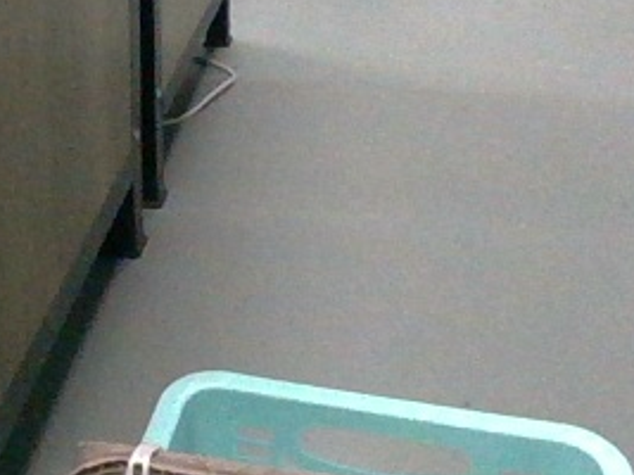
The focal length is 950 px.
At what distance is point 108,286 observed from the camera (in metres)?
0.977

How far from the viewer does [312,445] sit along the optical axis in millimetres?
621

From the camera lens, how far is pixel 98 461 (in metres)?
0.388

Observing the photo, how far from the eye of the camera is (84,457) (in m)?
0.395

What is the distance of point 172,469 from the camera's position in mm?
385

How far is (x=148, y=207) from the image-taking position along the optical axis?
44.06 inches

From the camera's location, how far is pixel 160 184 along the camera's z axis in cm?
112.1

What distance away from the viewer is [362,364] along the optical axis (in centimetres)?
89.8
